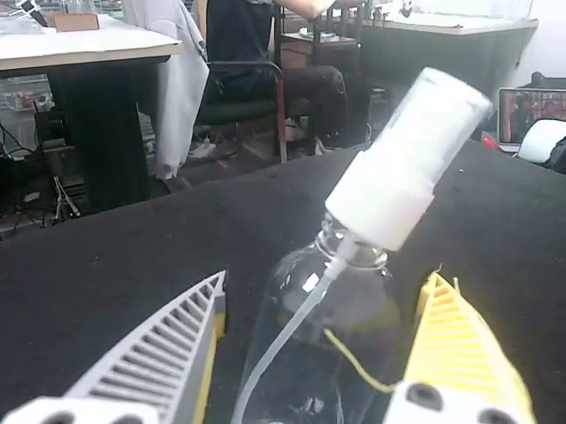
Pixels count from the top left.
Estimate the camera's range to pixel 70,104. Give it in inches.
39.8in
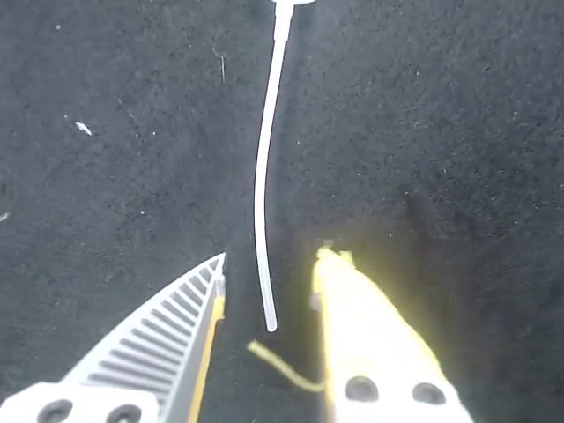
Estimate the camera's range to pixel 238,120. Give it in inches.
5.3in
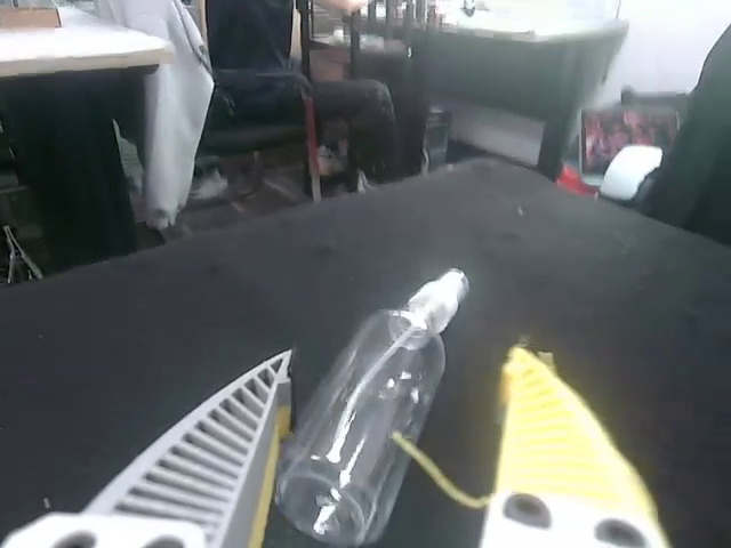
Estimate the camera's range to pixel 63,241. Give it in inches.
43.7in
